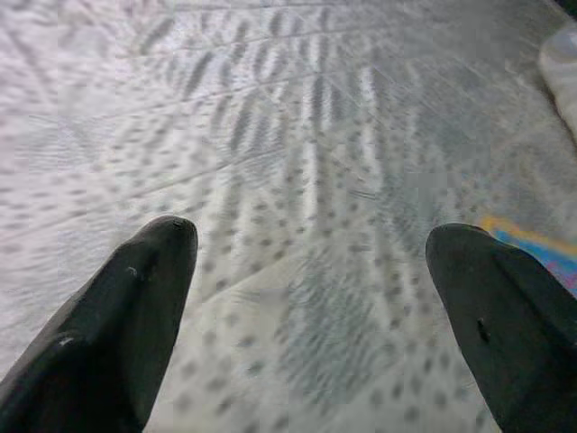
Prompt: Please compute the straight-line distance between the spot at pixel (541, 229) and the spot at pixel (215, 132). [centimetres]
Response: 32.8

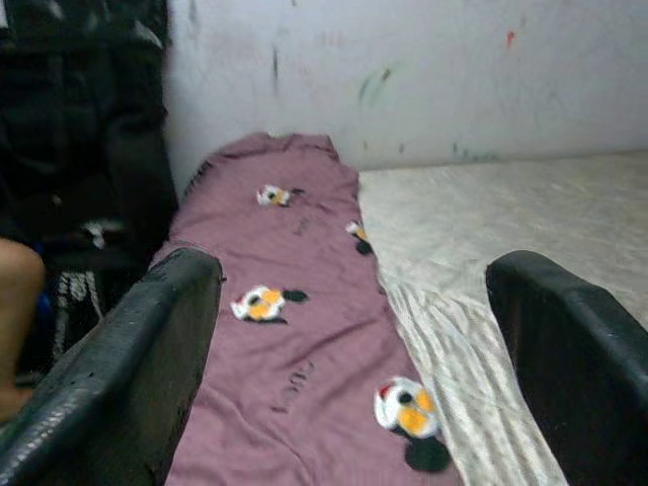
Prompt: Please compute the straight-line distance between the spot at pixel (293, 297) and the spot at pixel (537, 381). [centimetres]
Response: 67.3

